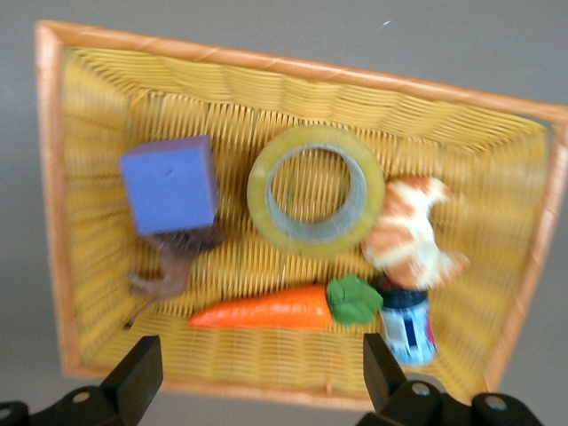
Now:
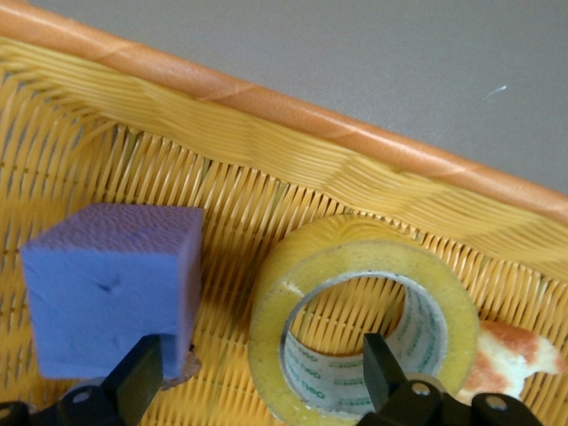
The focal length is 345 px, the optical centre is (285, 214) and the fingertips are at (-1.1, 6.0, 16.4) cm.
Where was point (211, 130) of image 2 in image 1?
[205, 80]
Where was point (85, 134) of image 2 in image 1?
[132, 100]
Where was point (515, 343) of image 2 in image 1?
[416, 184]
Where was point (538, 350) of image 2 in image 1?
[430, 185]
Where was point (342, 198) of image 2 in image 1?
[293, 112]
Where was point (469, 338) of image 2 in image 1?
[379, 179]
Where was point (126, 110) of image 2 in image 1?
[156, 79]
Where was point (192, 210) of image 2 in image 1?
[202, 136]
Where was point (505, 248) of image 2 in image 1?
[402, 125]
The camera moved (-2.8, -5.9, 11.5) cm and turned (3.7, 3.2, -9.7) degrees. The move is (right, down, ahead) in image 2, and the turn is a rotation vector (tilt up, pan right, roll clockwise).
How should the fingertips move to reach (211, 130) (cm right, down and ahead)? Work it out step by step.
In image 1: (205, 80)
Lens distortion: small, but there's too little parallax to triangulate reliably
Depth ≈ 14.7 cm
Right of the camera = (x − centre x) × depth ÷ focal length = (211 − 285) × 14.7 ÷ 345 = -3.2 cm
Down from the camera = (y − centre y) × depth ÷ focal length = (130 − 214) × 14.7 ÷ 345 = -3.6 cm
Offset = (right, down, depth) − fingertips = (-3.2, -3.6, 14.7) − (-1.1, 6.0, 16.4) = (-2.1, -9.6, -1.7) cm
Is that point where the fingertips would close? no
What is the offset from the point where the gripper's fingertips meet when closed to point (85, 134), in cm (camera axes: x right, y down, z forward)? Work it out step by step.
In image 1: (132, 100)
Lens distortion: small
Corrected for the turn = (132, 100) rotated by (-3.7, -3.2, 9.7) degrees = (132, 96)
Disparity in x = 132 − 85 = 47 px
Pixels from centre = 132 − 285 = -153 px
Depth = (focal length × move right − pixels from centre × move ahead) ÷ disparity = (345 × (-2.8) − (-153) × 11.5) ÷ 47 = (-966 − (-1759.5)) ÷ 47 = 793.5 ÷ 47 = 16.9 cm
Right of the camera = (x − centre x) × depth ÷ focal length = (85 − 285) × 16.9 ÷ 345 = -9.8 cm
Down from the camera = (y − centre y) × depth ÷ focal length = (134 − 214) × 16.9 ÷ 345 = -3.9 cm
Offset = (right, down, depth) − fingertips = (-9.8, -3.9, 16.9) − (-1.1, 6.0, 16.4) = (-8.7, -9.9, 0.5) cm
Is that point where the fingertips would close? no
